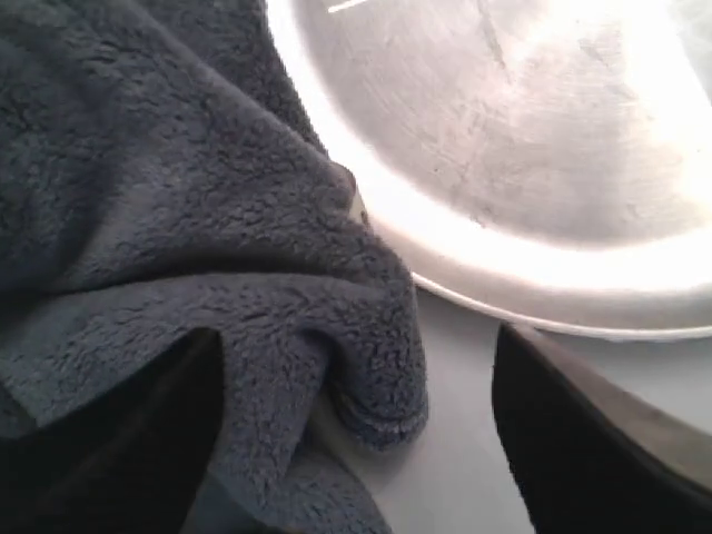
Range to point x=444, y=457, in cm?
=> about 17.8 cm
Find the depth of the plate at x=501, y=124. In cm, please.
=> about 17.4 cm
The plate at x=501, y=124 to point x=444, y=457, how far, in cm?
=> about 10.9 cm
Compute the depth of point x=569, y=253 in camera coordinates. In cm, please.
=> about 17.0 cm
